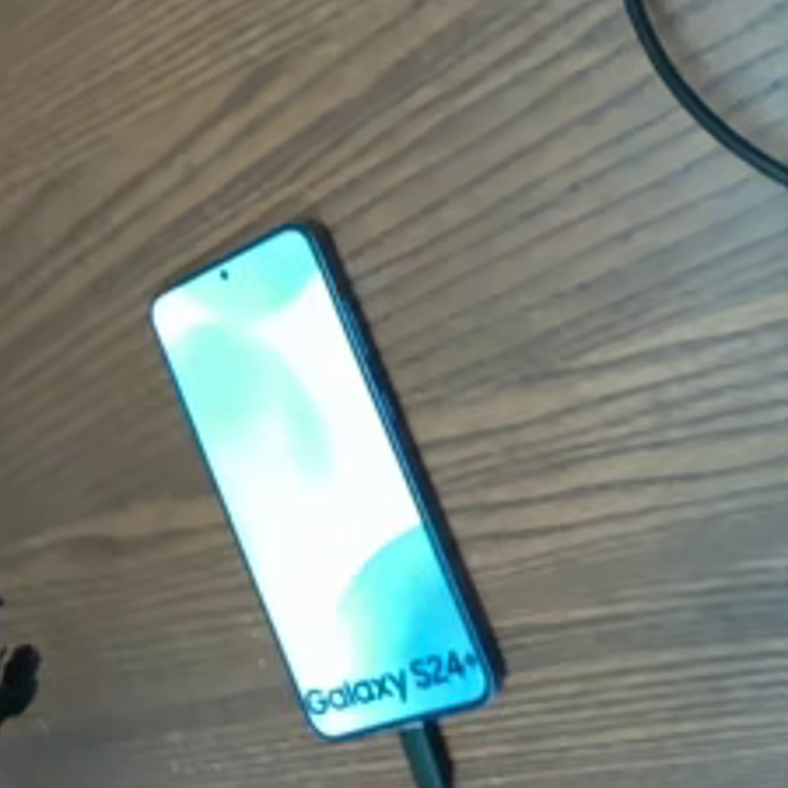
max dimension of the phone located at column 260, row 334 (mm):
158
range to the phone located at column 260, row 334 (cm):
36.4
